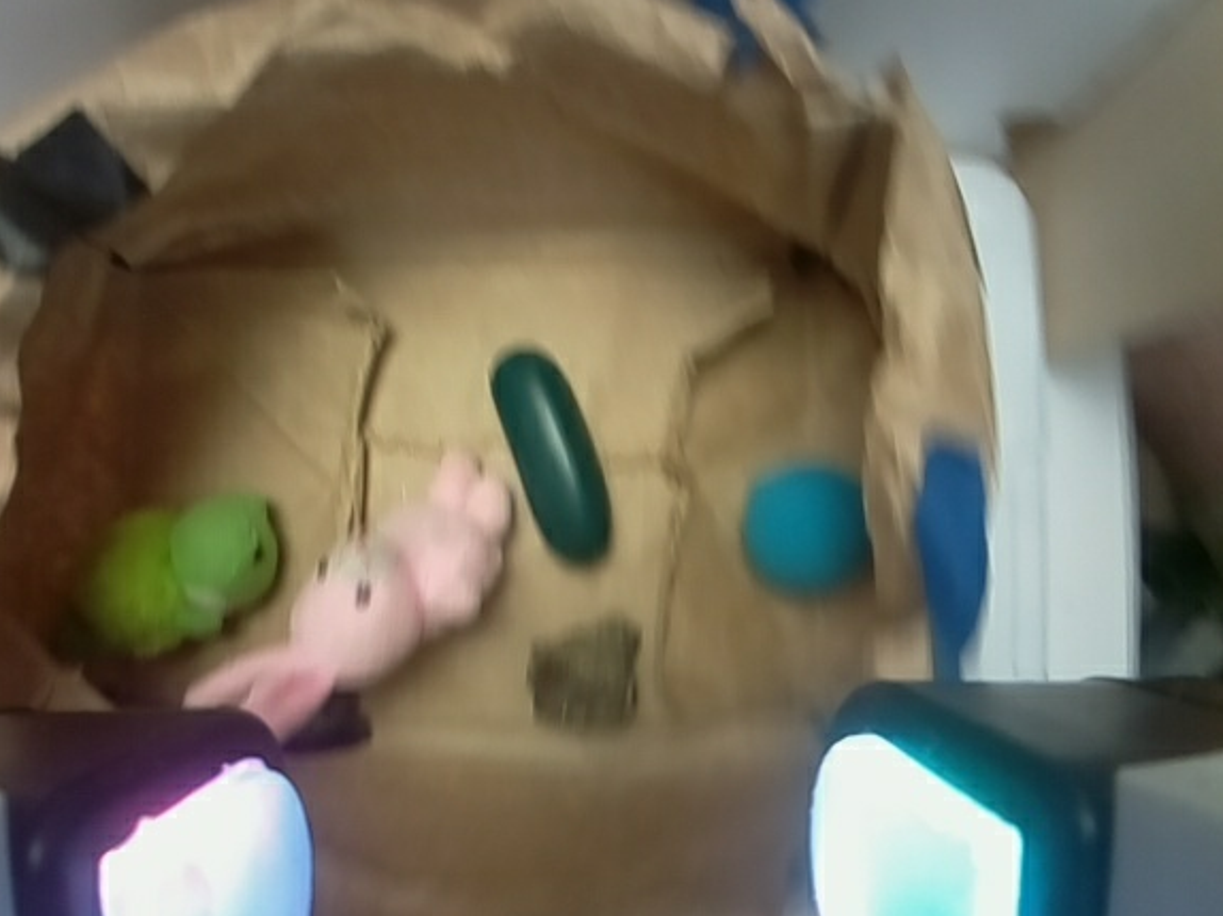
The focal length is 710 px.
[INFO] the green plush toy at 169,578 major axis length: 6.2 centimetres.
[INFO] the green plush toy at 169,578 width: 4.2 centimetres.
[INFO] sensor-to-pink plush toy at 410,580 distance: 20.3 centimetres.
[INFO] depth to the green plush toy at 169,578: 21.2 centimetres.
